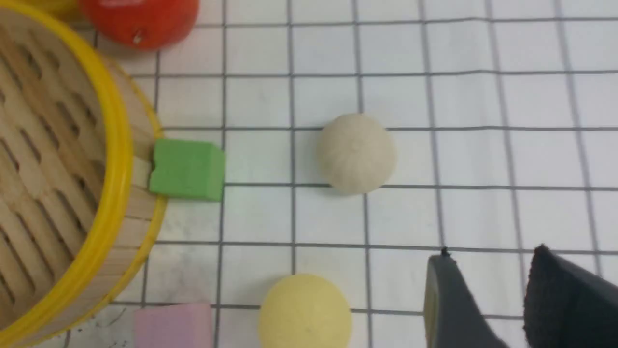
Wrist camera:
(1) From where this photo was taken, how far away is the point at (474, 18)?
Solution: ~31.3cm
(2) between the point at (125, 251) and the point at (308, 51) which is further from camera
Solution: the point at (308, 51)
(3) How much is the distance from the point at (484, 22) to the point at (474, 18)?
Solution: ~0.7cm
